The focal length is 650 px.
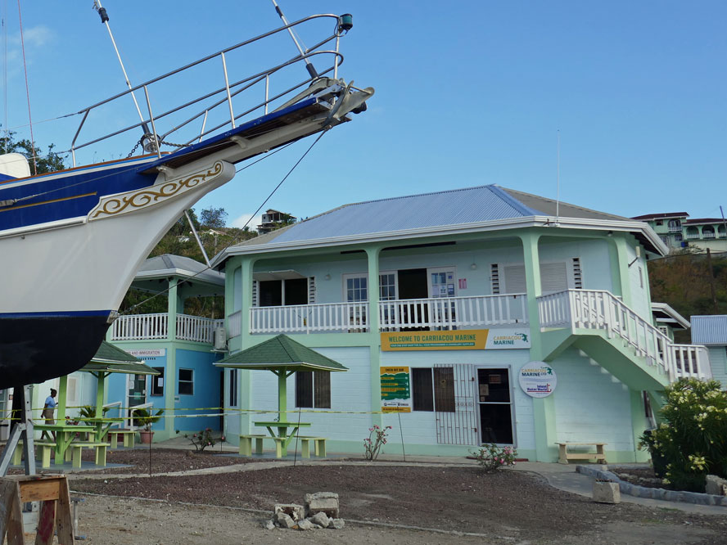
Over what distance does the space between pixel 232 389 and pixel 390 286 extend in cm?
610

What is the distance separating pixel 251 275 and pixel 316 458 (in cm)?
637

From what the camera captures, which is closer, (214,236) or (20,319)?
(20,319)

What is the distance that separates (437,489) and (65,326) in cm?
648

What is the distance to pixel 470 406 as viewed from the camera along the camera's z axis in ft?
53.3

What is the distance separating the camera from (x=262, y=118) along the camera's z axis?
6.58m

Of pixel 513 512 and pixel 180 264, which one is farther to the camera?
pixel 180 264

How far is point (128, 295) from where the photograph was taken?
3251 centimetres

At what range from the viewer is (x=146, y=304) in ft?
98.3

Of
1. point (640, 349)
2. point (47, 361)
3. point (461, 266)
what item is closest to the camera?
point (47, 361)

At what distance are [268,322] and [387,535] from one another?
12.1m

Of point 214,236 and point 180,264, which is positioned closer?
point 180,264

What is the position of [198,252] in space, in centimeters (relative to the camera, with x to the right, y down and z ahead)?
(-1048, -128, 4135)

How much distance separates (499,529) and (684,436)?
445 cm

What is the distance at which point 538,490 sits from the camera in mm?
10798

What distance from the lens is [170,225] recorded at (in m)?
6.79

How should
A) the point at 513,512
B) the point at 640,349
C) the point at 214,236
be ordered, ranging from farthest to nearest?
1. the point at 214,236
2. the point at 640,349
3. the point at 513,512

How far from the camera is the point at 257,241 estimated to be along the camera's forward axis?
1989 centimetres

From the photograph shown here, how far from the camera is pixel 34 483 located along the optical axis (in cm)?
511

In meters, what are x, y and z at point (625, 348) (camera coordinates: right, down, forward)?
(5.89, 1.70, 14.86)

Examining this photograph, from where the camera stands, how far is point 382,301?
57.4ft

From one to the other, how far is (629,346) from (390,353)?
5.76 metres

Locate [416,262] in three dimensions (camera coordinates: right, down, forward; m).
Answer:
(1.53, -0.30, 19.07)
